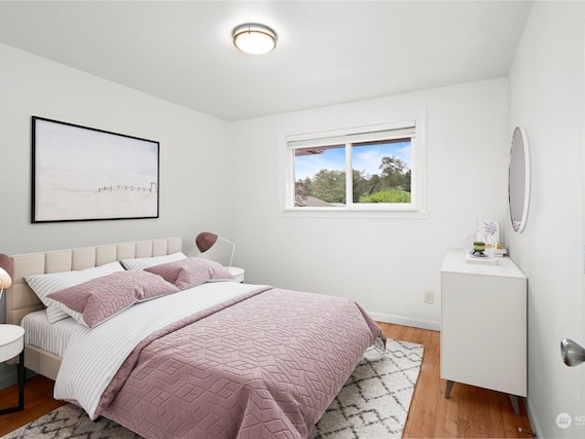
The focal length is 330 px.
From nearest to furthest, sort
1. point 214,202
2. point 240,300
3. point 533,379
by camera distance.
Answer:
point 533,379 < point 240,300 < point 214,202

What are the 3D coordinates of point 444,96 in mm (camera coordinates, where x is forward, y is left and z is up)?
(3151, -1489, 1205)

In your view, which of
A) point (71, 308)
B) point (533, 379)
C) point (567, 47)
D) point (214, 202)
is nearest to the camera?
point (567, 47)

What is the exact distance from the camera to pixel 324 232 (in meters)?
3.86

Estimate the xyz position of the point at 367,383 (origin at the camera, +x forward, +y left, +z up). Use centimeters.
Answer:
(234, -54, -118)

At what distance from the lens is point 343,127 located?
3.70 m

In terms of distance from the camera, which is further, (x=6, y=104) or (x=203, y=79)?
(x=203, y=79)

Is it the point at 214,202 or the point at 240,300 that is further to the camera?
the point at 214,202

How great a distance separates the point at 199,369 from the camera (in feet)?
5.16

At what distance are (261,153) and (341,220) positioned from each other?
139 centimetres

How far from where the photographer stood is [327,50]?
2.43m

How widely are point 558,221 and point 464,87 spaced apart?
217 cm

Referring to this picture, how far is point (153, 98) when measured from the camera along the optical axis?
3.47 meters

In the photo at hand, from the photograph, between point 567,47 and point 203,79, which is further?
point 203,79

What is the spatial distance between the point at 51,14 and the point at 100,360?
208 cm

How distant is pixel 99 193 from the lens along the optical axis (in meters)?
2.97

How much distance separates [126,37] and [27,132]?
41.8 inches

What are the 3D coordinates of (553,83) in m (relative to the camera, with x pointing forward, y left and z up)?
(1.44, -1.18, 0.61)

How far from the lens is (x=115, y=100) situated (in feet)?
10.2

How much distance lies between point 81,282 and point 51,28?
1.74 meters

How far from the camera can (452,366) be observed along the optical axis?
2.08m

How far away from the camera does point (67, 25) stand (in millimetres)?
2160

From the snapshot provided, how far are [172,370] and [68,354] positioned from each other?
84 cm
